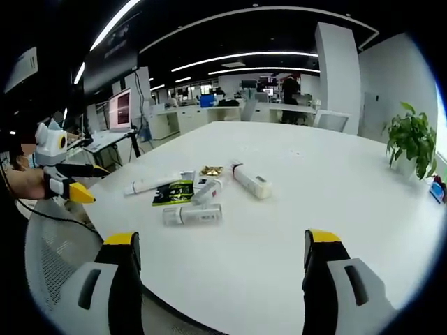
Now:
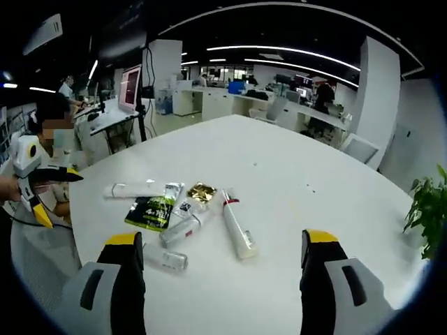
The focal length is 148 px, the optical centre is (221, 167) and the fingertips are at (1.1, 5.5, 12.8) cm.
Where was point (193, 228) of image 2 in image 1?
[216, 189]
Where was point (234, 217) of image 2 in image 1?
[244, 173]
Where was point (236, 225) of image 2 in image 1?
[247, 178]
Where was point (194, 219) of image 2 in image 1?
[215, 182]
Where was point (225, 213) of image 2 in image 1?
[236, 176]
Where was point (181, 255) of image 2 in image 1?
[215, 205]
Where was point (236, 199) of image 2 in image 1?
[241, 163]
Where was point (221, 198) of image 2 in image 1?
[228, 170]
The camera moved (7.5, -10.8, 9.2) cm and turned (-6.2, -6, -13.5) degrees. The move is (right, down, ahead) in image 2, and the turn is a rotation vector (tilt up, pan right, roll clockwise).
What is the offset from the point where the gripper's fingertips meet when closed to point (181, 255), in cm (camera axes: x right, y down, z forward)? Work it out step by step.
In image 1: (215, 205)
Lens distortion: too large to triangulate
Depth by eye: about 21.6 cm
Right of the camera: about -6.9 cm
Down from the camera: about 15.0 cm
Offset = (right, down, depth) - fingertips = (-6.9, 15.0, 21.6) - (1.1, 5.5, 12.8) = (-8.0, 9.5, 8.8) cm
Would closing now pinch that exact spot? no
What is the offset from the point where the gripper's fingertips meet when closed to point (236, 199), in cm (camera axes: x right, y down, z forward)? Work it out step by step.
In image 1: (241, 163)
Lens distortion: small
Without the rotation = (241, 163) rotated by (6.2, 6, 13.5) degrees = (259, 154)
Disparity in y = 154 - 199 = -45 px
Pixels from centre = 154 - 167 = -13 px
Depth = (focal length * move down - pixels from centre * move ahead) / disparity = (148 * (-10.8) - (-13) * 9.2) / (-45) = (-1598.4 - (-119.6)) / (-45) = -1478.8 / (-45) = 32.9 cm
Right of the camera: about 3.4 cm
Down from the camera: about 7.3 cm
Offset = (right, down, depth) - fingertips = (3.4, 7.3, 32.9) - (1.1, 5.5, 12.8) = (2.3, 1.8, 20.1) cm
Would closing now pinch that exact spot? no
